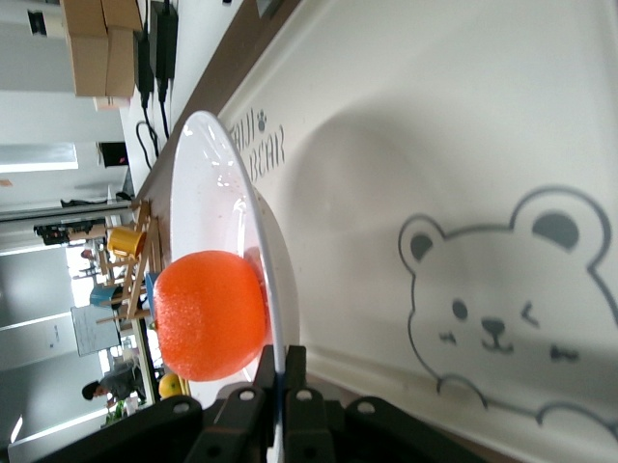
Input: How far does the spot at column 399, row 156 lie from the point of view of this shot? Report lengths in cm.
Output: roughly 21.0 cm
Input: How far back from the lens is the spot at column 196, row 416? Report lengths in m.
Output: roughly 0.109 m
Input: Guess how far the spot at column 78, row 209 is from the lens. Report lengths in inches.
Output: roughly 45.8 in
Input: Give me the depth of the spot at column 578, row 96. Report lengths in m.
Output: roughly 0.133 m
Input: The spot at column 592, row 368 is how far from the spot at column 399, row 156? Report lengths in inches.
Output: roughly 5.2 in
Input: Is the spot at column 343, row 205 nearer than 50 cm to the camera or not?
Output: yep
